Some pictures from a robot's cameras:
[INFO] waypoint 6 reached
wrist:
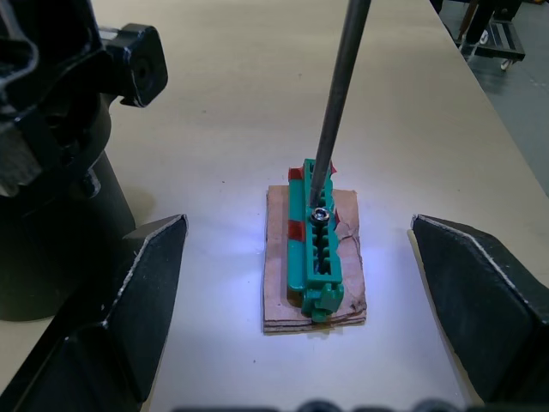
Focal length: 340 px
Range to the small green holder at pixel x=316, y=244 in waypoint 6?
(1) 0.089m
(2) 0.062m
(1)
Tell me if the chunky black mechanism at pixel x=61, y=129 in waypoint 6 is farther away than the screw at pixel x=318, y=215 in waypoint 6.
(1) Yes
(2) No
(2)
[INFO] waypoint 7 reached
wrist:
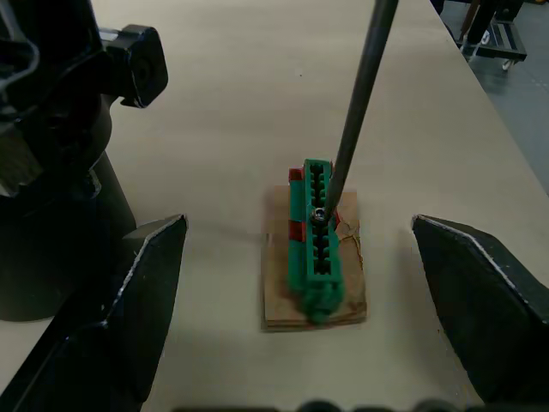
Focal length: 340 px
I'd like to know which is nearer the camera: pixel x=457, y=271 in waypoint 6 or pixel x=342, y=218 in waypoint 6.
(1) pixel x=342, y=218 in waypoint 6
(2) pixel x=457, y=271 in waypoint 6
(2)
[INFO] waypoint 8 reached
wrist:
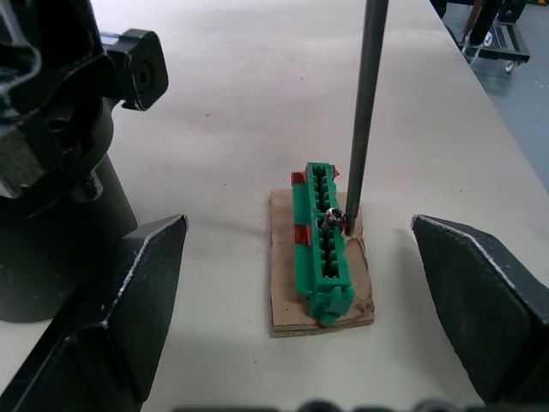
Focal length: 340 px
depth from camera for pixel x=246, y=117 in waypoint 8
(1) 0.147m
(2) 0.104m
(1)
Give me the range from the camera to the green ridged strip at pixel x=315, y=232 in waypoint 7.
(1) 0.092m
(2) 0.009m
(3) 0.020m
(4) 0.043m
(1)
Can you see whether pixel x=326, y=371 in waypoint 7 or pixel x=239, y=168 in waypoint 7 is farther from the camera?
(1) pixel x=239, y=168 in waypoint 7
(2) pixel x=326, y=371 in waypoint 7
(1)
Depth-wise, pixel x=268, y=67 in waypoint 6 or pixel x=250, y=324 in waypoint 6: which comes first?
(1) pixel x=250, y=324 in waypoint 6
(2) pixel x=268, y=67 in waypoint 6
(1)
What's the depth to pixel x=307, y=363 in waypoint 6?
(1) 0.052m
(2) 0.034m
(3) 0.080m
(3)
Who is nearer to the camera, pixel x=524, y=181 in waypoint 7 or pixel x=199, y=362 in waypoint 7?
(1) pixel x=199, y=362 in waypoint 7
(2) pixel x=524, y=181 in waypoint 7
(1)
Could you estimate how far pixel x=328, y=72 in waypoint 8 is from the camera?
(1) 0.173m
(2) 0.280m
(1)
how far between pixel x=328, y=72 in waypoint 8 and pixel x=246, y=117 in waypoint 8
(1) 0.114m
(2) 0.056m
(2)
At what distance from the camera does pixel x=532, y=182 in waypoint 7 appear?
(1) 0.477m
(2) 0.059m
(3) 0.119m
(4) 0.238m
(3)
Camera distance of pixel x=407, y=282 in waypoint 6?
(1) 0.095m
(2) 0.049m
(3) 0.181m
(1)
